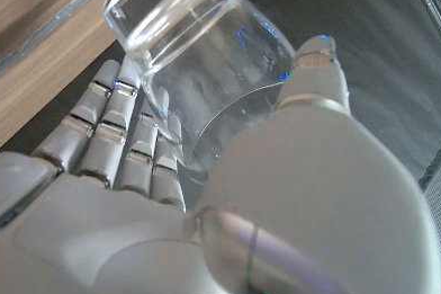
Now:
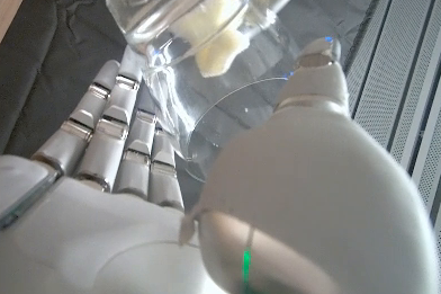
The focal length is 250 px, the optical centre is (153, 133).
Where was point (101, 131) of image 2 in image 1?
moved
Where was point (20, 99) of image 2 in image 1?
hidden
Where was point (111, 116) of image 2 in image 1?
moved
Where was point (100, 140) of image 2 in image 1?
moved
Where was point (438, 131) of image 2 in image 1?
out of view
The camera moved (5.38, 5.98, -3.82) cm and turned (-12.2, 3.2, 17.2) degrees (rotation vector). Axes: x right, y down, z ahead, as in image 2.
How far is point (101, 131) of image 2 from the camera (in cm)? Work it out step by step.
Match in image 1: it moved, so can't triangulate
Estimated depth ≈ 11.4 cm
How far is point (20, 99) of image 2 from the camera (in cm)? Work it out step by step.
Match in image 1: hidden, so can't triangulate
Estimated depth ≈ 46.2 cm
